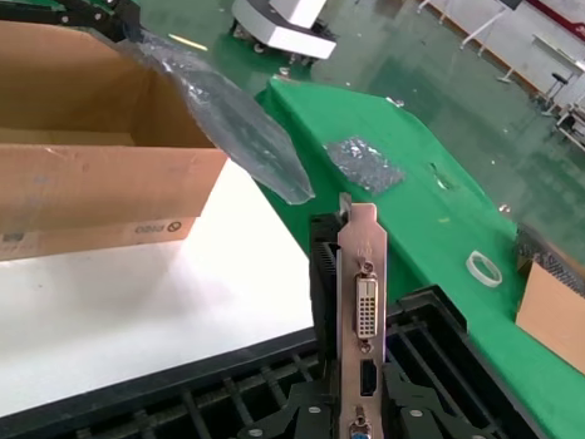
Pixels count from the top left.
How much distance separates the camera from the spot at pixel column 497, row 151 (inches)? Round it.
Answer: 174 in
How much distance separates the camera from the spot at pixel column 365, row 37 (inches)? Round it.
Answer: 196 in
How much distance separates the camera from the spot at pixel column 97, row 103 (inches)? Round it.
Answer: 29 in
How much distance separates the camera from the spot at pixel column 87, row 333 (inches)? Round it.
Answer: 21 in
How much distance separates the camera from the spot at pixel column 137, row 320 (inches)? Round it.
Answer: 23 in
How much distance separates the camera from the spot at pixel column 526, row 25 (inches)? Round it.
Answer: 258 in
